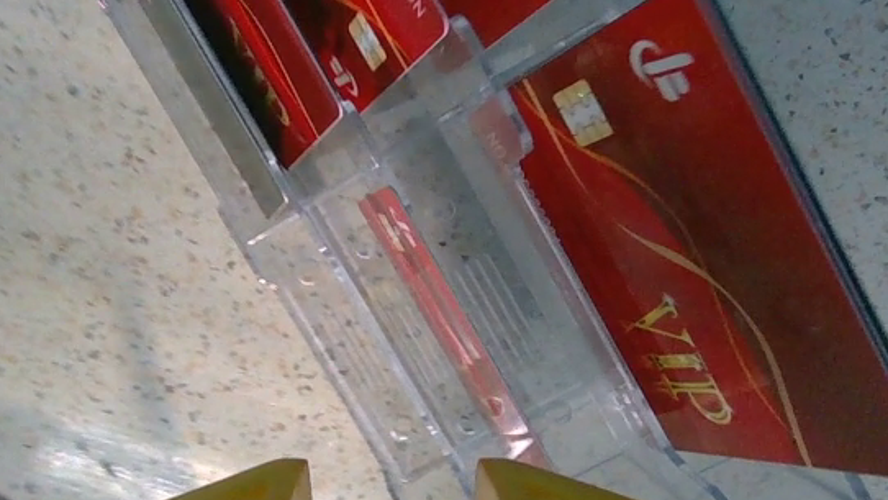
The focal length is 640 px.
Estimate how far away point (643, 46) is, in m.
0.100
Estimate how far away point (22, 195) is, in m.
0.218
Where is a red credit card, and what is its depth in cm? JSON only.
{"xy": [677, 200], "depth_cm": 10.9}
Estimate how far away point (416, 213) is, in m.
0.204
